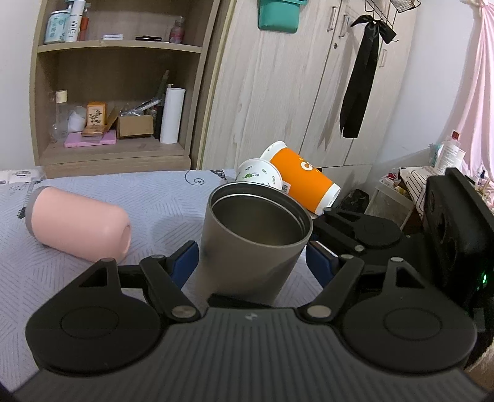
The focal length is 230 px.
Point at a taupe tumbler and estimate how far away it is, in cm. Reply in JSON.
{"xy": [256, 232], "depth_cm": 18.6}
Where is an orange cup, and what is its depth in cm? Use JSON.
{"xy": [304, 182], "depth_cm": 35.5}
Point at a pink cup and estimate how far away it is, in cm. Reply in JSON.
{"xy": [86, 228], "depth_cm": 16.2}
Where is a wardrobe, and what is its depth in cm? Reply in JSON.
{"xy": [282, 85], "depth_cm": 64.5}
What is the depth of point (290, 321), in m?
0.055
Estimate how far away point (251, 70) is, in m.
0.570
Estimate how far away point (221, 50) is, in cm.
50.8
